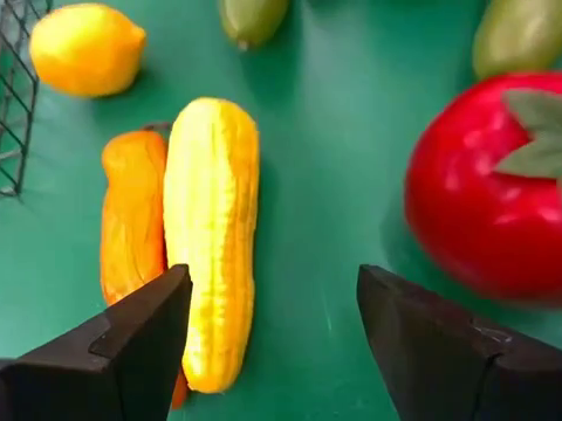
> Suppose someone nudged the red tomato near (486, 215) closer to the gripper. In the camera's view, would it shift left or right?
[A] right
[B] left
[B] left
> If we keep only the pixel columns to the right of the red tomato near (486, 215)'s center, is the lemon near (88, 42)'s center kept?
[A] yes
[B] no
[B] no
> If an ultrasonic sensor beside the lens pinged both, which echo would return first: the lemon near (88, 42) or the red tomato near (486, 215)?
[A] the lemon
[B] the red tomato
[B] the red tomato
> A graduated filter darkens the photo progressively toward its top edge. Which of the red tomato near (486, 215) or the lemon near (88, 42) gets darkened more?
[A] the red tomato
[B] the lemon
[B] the lemon
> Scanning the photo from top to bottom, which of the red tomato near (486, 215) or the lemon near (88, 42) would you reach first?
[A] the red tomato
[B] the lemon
[B] the lemon
